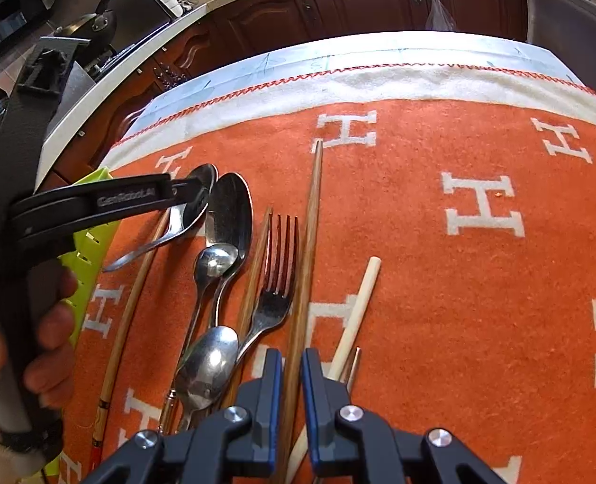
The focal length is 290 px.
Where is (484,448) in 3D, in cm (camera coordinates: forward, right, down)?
(7.7, 7.8, 8.0)

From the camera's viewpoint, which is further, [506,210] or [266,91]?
[266,91]

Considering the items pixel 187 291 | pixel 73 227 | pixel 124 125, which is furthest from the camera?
pixel 124 125

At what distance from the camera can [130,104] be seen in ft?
1.739

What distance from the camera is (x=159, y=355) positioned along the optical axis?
0.151 metres

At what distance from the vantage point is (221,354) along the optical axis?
5.04 inches

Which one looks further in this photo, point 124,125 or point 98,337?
point 124,125

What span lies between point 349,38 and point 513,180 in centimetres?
31.5

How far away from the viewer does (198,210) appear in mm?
181

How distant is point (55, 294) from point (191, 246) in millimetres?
98

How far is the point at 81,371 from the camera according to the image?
0.546ft

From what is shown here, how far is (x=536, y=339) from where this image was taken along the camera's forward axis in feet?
0.302

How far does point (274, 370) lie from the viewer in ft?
0.322

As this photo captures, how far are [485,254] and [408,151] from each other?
0.083 m

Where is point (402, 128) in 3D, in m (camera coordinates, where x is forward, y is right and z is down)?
(0.185, 0.073, -0.082)

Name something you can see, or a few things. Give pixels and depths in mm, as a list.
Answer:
- long brown chopstick (309, 240): 156 mm
- fork (278, 282): 147 mm

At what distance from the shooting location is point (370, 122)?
0.198m
